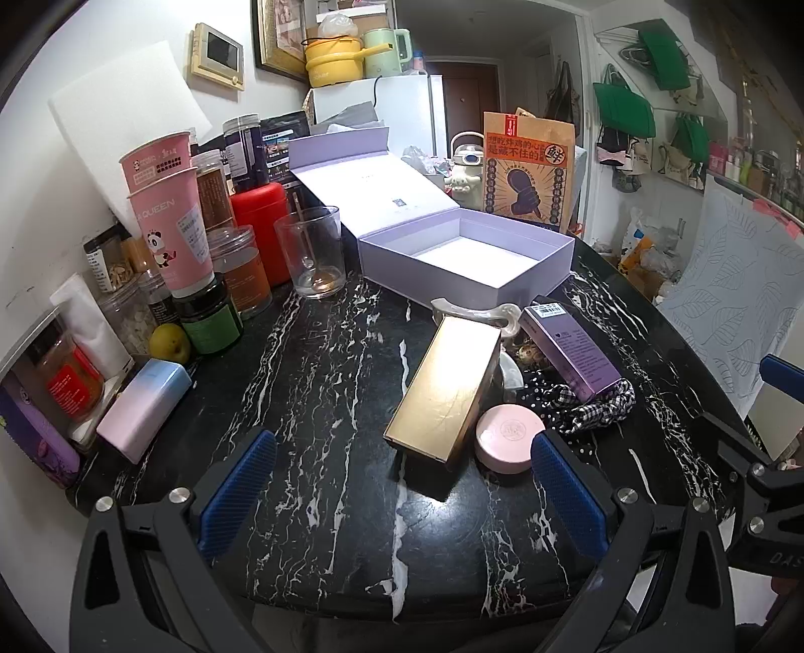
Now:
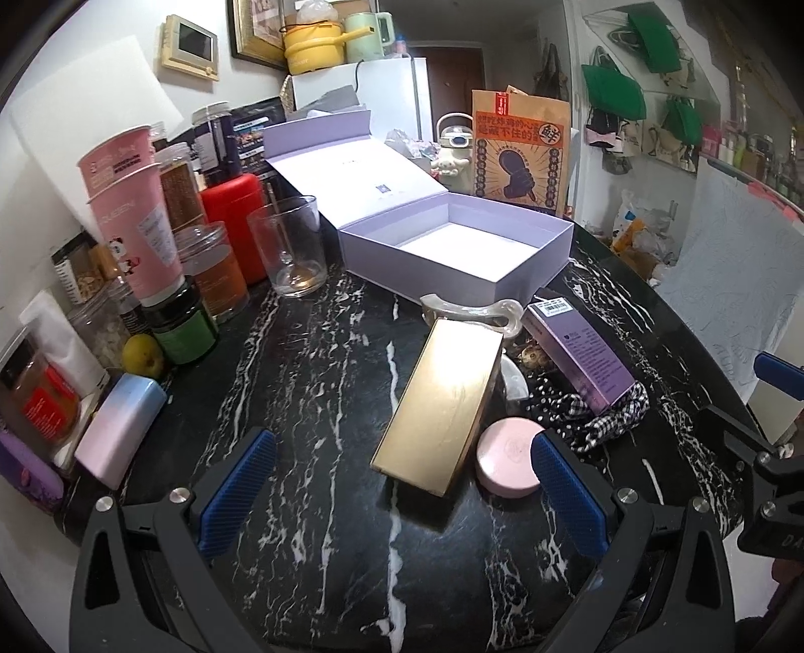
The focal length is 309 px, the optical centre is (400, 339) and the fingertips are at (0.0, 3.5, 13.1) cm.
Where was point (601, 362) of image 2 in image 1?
[589, 358]
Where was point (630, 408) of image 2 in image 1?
[616, 401]
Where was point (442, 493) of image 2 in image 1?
[444, 460]
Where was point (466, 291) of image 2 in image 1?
[472, 297]
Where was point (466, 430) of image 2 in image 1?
[465, 409]
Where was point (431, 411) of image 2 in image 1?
[436, 393]
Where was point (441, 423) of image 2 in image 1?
[444, 403]
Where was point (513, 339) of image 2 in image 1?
[512, 338]
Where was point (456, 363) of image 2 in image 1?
[458, 354]
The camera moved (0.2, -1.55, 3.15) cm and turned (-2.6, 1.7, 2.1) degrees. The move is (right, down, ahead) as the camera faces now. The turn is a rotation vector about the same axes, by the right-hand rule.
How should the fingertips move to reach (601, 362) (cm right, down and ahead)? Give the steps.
In image 1: (589, 358)
Lens distortion: too large to triangulate
Depth: about 17.7 cm
Right of the camera: about 13.5 cm
Down from the camera: about 1.5 cm
Offset = (right, down, depth) - fingertips = (13.5, 1.5, 17.7) - (0.0, 3.5, 13.1) = (13.5, -2.0, 4.6) cm
If I closed now, would that point be between the fingertips? no
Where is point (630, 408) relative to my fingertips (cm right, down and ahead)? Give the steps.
In image 1: (616, 401)
Lens distortion: too large to triangulate
Depth: about 16.7 cm
Right of the camera: about 16.0 cm
Down from the camera: about 4.8 cm
Offset = (right, down, depth) - fingertips = (16.0, 4.8, 16.7) - (0.0, 3.5, 13.1) = (16.0, 1.3, 3.6) cm
If I closed now, would that point be between the fingertips? no
